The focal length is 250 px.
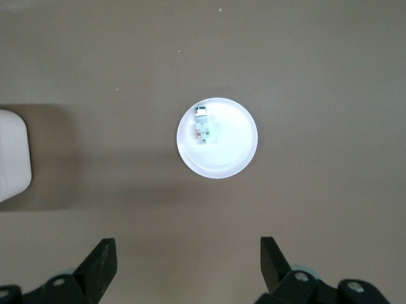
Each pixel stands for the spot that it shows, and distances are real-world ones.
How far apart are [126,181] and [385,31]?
27.11 inches

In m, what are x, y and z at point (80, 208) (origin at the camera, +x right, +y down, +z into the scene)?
(-0.306, 0.137, 0.601)

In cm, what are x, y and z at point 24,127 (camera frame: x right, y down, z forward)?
(-41.8, -5.9, 56.4)

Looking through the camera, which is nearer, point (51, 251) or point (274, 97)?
point (274, 97)

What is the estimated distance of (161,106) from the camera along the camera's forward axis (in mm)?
573

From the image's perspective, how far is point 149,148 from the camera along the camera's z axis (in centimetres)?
58.4

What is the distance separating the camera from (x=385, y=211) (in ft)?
1.949

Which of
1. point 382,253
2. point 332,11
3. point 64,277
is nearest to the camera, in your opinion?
point 64,277

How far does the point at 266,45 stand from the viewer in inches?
21.83

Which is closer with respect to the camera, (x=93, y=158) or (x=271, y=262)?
(x=271, y=262)

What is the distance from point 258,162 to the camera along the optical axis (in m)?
0.585

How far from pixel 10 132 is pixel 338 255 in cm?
80.6

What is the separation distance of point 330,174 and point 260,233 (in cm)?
22.1

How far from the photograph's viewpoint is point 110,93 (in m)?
0.569

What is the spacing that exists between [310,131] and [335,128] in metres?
0.060

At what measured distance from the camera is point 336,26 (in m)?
0.548

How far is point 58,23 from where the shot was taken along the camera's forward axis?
1.814 feet
